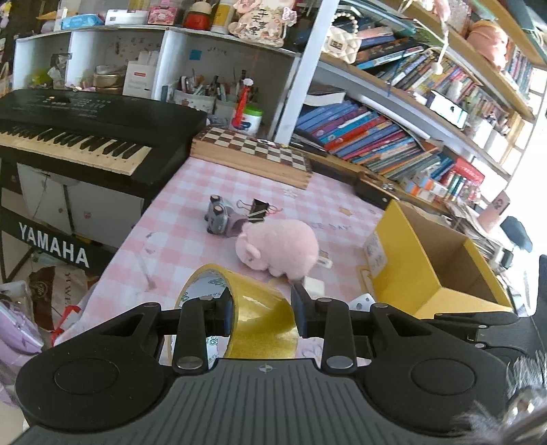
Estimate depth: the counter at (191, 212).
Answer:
40.4 cm
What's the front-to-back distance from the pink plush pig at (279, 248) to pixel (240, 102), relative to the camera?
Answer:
31.1 cm
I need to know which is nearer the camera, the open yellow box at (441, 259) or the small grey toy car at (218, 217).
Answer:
the small grey toy car
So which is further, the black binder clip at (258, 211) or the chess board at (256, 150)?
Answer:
the chess board
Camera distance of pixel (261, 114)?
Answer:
70.7 cm
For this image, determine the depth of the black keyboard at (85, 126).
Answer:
47.8 cm
